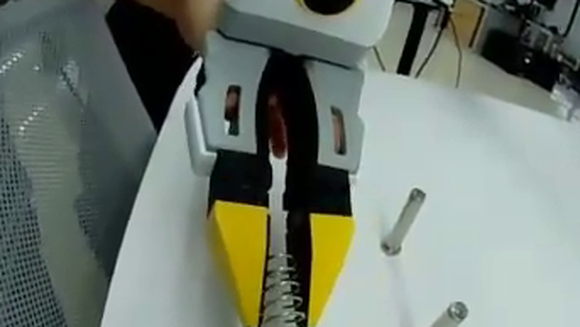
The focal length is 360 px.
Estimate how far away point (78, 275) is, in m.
0.22
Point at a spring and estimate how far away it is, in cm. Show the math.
Location: (283, 317)
Edges: (262, 324), (304, 320)
Apparent span = √((304 - 262)² + (324 - 320)²) = 42 px
Real span ≈ 1.6 cm
Distance from the camera = focal length · real span / apparent span = 360 · 1.6 / 42 = 13.7 cm
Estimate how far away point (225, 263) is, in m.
0.13
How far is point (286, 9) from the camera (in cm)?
13.3
